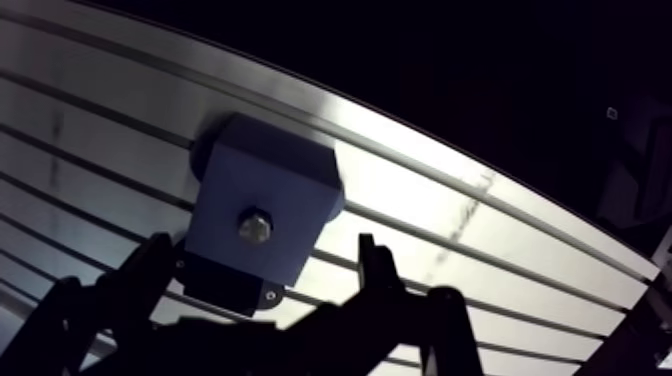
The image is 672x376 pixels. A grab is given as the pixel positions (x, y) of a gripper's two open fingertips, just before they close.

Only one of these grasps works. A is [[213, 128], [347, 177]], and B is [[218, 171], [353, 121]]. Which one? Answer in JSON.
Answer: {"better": "A", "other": "finger_hits_object"}

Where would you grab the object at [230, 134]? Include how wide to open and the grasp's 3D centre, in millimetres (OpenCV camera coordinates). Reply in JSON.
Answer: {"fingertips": [[205, 147], [344, 190]], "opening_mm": 89, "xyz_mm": [-34, -18, 229]}

